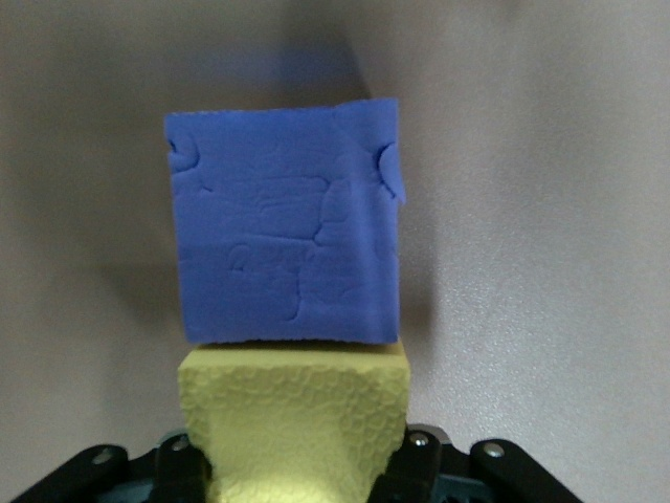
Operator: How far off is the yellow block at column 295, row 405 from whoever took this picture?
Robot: It's roughly 10 cm from the lens.
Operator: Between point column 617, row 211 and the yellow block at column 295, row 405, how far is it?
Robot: It's about 14 cm.
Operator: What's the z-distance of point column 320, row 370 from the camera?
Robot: Close to 10 cm.
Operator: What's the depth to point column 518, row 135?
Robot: Estimated at 15 cm.
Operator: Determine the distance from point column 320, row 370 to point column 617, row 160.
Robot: Around 13 cm.
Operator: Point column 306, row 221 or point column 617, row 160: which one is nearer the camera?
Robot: That would be point column 306, row 221.
